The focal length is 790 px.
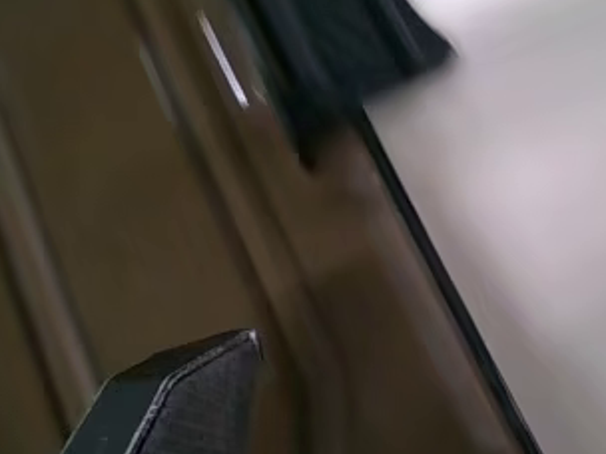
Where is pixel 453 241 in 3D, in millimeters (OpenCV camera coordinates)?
(23, 2, 117)

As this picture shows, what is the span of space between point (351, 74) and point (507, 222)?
35 mm

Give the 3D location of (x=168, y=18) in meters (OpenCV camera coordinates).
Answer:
(-0.022, -0.034, 0.139)

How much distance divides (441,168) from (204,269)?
0.129 ft

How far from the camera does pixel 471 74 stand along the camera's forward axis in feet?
0.423

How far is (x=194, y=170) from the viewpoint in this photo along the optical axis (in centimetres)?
12.8

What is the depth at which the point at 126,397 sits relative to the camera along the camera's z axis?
76mm

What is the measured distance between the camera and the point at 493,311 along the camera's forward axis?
0.112 metres

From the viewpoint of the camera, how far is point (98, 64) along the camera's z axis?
139mm

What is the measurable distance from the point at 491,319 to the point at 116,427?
5.9 centimetres

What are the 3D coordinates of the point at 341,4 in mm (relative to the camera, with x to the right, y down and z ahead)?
(7, -36, 135)

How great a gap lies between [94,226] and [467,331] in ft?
0.194

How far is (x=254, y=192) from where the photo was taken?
12.4 cm

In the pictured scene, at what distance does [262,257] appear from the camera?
12.0cm

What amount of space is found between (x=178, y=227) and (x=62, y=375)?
0.027 m

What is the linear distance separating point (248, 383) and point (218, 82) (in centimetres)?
5.5

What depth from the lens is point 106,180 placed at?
130mm

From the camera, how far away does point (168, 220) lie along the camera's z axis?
12.5 cm
